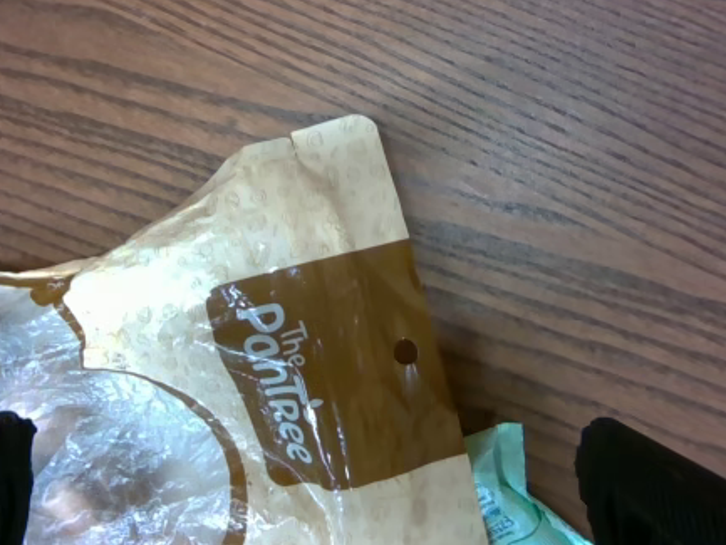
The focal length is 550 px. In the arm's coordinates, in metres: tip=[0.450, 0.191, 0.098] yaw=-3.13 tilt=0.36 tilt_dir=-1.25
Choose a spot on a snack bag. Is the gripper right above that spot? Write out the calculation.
Snack bag: at (213, 358)
Where the gripper would land: (344, 344)
Error right in the image ≈ -0.039 m
Error up in the image ≈ -0.006 m
Image right, in the arm's axes = (cos(yaw), sin(yaw)) = (cos(-3.13), sin(-3.13)) = (-1.000, -0.012)
Image up, in the arm's axes = (-sin(yaw), cos(yaw)) = (0.012, -1.000)
Move = error right × image right + error up × image up = -0.039 × (-1.000, -0.012) + (-0.006) × (0.012, -1.000) = (0.039, 0.006) m
Target = tip + move = (0.450, 0.191) + (0.039, 0.006) = (0.489, 0.197) m
Distance to move = √(0.039² + 0.006²) = 0.039 m
Lined up (within 0.02 m)? 0.039 ≥ 0.02, so no
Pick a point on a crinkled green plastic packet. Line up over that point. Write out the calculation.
Crinkled green plastic packet: at (522, 524)
Where the gripper would land: (344, 344)
Error right in the image ≈ 0.057 m
Error up in the image ≈ -0.064 m
Image right, in the arm's axes = (cos(yaw), sin(yaw)) = (cos(-3.13), sin(-3.13)) = (-1.000, -0.012)
Image up, in the arm's axes = (-sin(yaw), cos(yaw)) = (0.012, -1.000)
Move = error right × image right + error up × image up = 0.057 × (-1.000, -0.012) + (-0.064) × (0.012, -1.000) = (-0.058, 0.063) m
Target = tip + move = (0.450, 0.191) + (-0.058, 0.063) = (0.392, 0.254) m
Distance to move = √((-0.058)² + 0.063²) = 0.086 m
Already lined up (within 0.02 m)? 0.086 ≥ 0.02, so no
